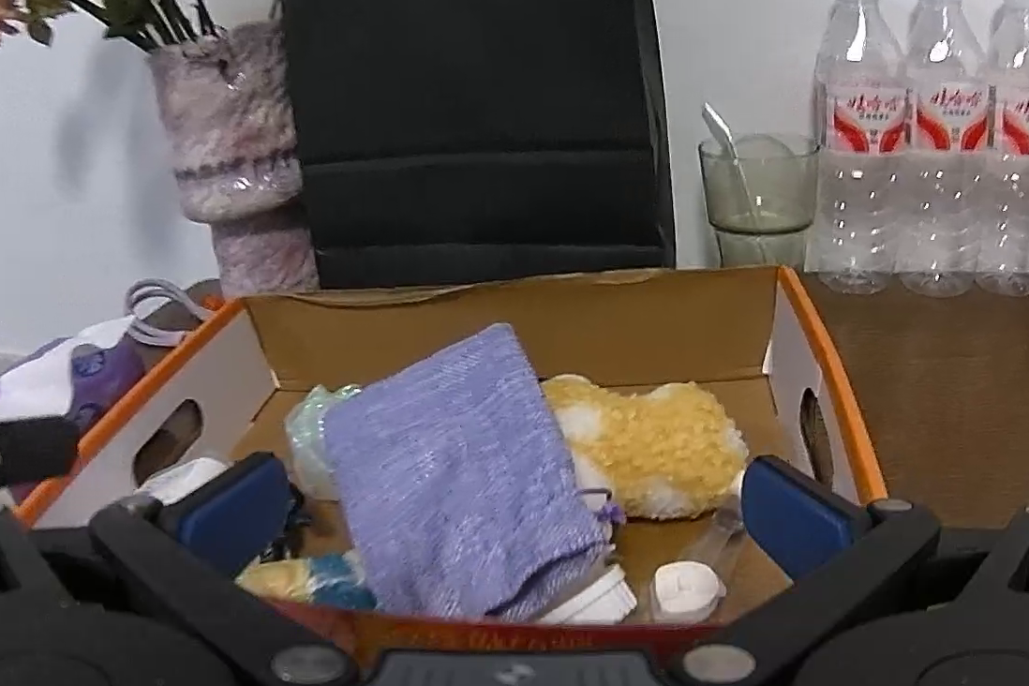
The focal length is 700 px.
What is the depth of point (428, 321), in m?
0.407
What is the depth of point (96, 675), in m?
0.047
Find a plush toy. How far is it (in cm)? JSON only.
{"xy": [667, 450], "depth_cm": 27.4}
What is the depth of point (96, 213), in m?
0.759
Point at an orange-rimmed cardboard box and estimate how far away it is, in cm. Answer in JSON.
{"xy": [740, 332], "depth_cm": 37.7}
